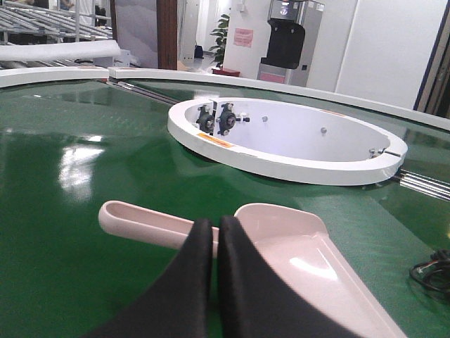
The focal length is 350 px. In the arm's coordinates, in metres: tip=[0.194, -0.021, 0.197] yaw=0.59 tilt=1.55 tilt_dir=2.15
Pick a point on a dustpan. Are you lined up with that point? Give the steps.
Dustpan: pixel (302, 246)
Spot straight below the gripper: below the picture
Error right in the picture ≈ 0.136 m
Error up in the picture ≈ 0.257 m
Picture right, in the arm's axes = (cos(yaw), sin(yaw)) = (cos(0.59), sin(0.59)) = (0.831, 0.556)
Picture up, in the arm's axes = (-sin(yaw), cos(yaw)) = (-0.556, 0.831)
Move = error right × picture right + error up × picture up = 0.136 × (0.831, 0.556) + 0.257 × (-0.556, 0.831) = (-0.030, 0.289) m
Target = tip + move = (0.194, -0.021) + (-0.030, 0.289) = (0.164, 0.268) m
Length of the move = √((-0.030)² + 0.289²) = 0.291 m
Lined up (within 0.02 m)? 0.291 ≥ 0.02, so no
